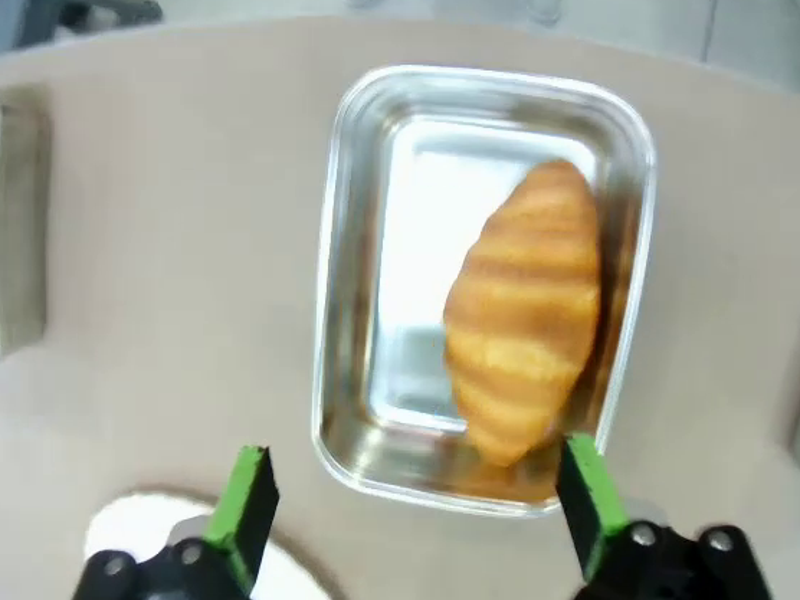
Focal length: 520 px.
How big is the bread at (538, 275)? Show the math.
Physical span ≈ 13.3 cm
Endpoints: (471, 441), (580, 173)
Span in pixels = √((580 - 471)² + (441 - 173)²) = 289 px
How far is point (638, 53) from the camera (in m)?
0.216
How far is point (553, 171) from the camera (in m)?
0.213
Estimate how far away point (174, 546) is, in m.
0.098
